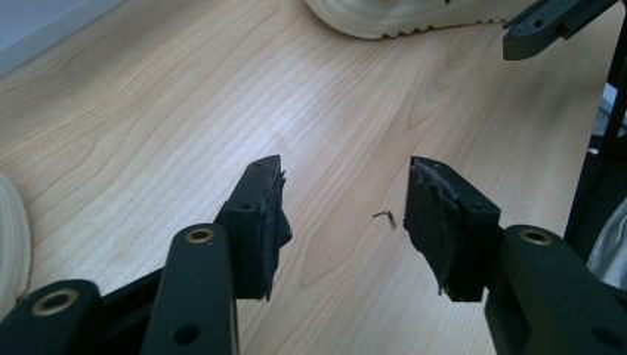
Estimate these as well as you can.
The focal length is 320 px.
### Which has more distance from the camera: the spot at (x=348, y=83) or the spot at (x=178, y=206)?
spot at (x=348, y=83)

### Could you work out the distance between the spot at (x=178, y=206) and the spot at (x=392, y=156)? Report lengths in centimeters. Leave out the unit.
13.1

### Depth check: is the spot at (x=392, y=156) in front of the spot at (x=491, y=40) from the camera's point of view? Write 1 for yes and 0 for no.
1

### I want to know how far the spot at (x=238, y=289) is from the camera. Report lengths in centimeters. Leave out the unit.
8.0

